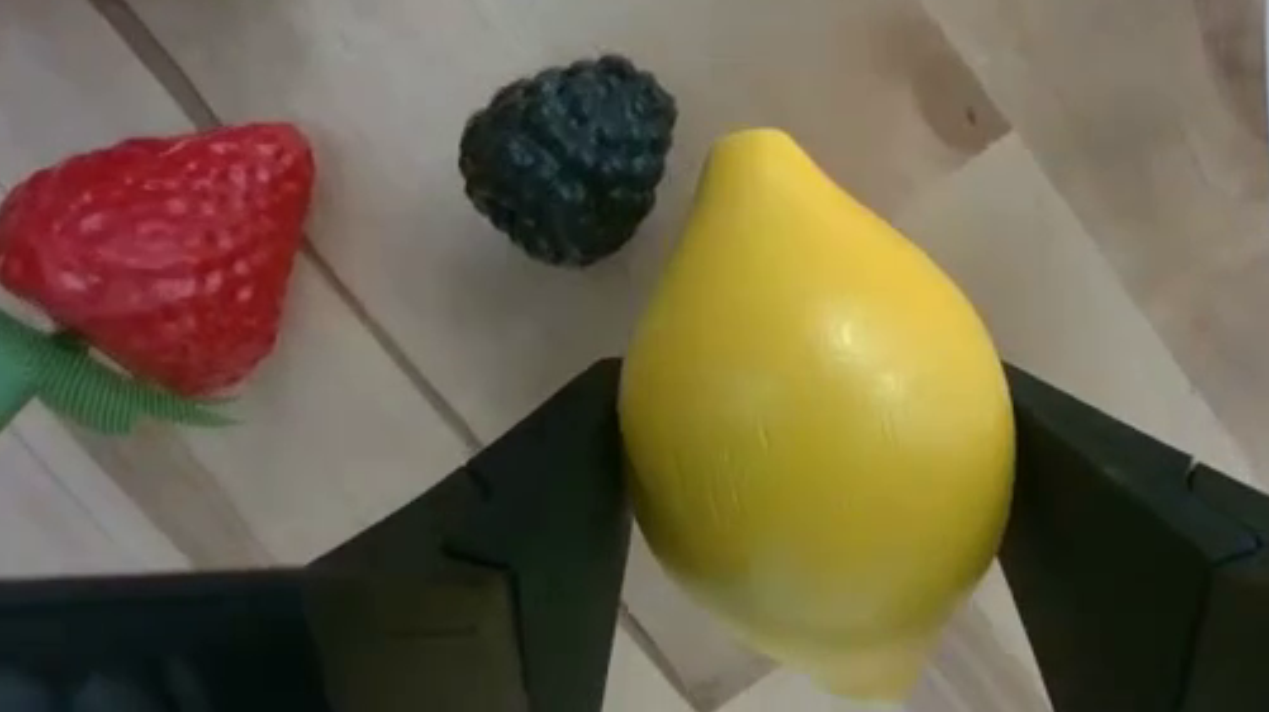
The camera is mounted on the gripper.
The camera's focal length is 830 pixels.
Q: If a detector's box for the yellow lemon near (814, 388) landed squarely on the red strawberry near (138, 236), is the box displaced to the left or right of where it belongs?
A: left
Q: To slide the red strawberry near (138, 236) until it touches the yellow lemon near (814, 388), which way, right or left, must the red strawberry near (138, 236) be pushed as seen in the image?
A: right
